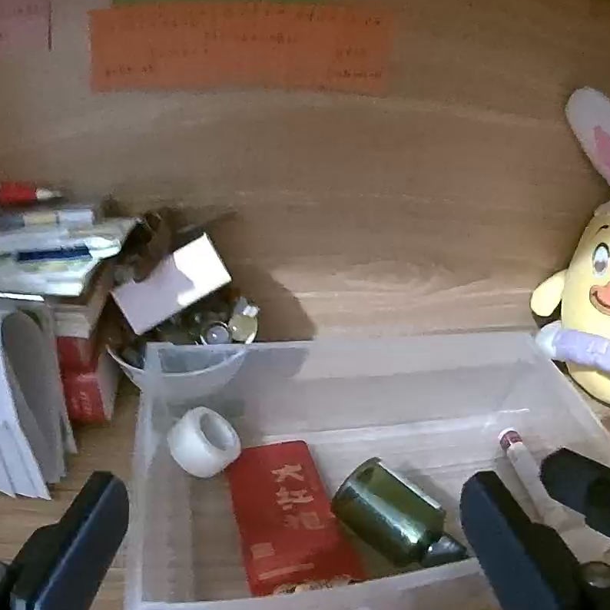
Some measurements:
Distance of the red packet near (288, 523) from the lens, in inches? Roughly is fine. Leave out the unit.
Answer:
10
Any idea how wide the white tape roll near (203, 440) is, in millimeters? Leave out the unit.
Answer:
39
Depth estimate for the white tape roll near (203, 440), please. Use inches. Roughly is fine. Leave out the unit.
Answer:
10
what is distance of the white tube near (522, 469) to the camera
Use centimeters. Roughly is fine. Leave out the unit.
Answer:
29
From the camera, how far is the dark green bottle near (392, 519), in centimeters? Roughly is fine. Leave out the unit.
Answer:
23
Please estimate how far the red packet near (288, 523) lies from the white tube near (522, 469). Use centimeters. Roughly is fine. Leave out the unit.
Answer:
16
